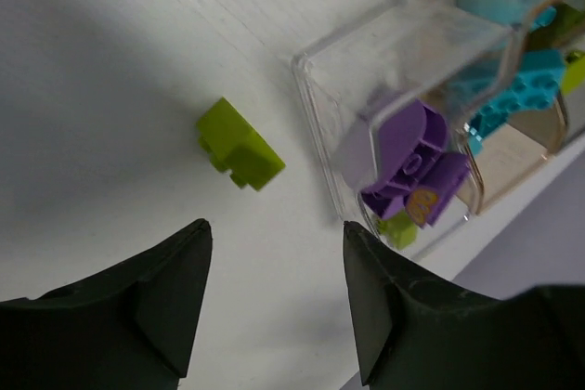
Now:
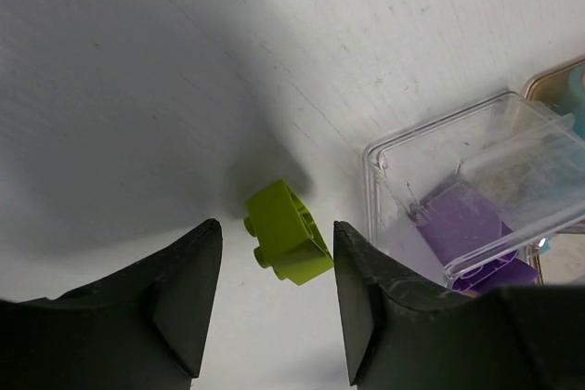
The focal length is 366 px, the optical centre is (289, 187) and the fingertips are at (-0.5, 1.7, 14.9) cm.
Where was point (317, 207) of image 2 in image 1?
[262, 126]
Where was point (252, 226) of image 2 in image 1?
[207, 143]
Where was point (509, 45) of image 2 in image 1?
out of view
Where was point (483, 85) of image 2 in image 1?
out of view
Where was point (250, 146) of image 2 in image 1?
[186, 62]
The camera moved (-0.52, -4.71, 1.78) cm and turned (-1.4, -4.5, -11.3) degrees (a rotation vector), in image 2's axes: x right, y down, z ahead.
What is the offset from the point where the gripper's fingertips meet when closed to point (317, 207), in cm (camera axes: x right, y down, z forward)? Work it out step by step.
Same point in image 1: (262, 126)
Lens distortion: small
Corrected for the turn = (262, 126) rotated by (1.4, 4.5, 11.3) degrees = (304, 116)
Parallax in y = 116 - 207 = -91 px
Pixels from centre = 116 - 187 = -71 px
Depth = (focal length * move down - pixels from centre * move ahead) / parallax = (366 * (-4.71) - (-71) * 1.78) / (-91) = (-1723.86 - (-126.38)) / (-91) = -1597.48 / (-91) = 17.6 cm
Right of the camera = (x - centre x) * depth / focal length = (317 - 289) * 17.6 / 366 = 1.3 cm
Down from the camera = (y - centre y) * depth / focal length = (207 - 187) * 17.6 / 366 = 1.0 cm
From the fingertips = (right, down, depth) - fingertips = (1.3, 1.0, 17.6) - (-0.5, 1.7, 14.9) = (1.8, -0.7, 2.7) cm
Between the fingers? no
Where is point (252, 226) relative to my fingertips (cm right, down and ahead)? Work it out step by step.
Same point in image 1: (207, 143)
Lens distortion: small
Corrected for the turn = (207, 143) rotated by (1.4, 4.5, 11.3) degrees = (247, 122)
Parallax in y = 122 - 226 = -104 px
Pixels from centre = 122 - 187 = -65 px
Depth = (focal length * move down - pixels from centre * move ahead) / parallax = (366 * (-4.71) - (-65) * 1.78) / (-104) = (-1723.86 - (-115.7)) / (-104) = -1608.16 / (-104) = 15.5 cm
Right of the camera = (x - centre x) * depth / focal length = (252 - 289) * 15.5 / 366 = -1.6 cm
Down from the camera = (y - centre y) * depth / focal length = (226 - 187) * 15.5 / 366 = 1.7 cm
From the fingertips = (right, down, depth) - fingertips = (-1.6, 1.7, 15.5) - (-0.5, 1.7, 14.9) = (-1.1, 0.0, 0.6) cm
Between the fingers? yes
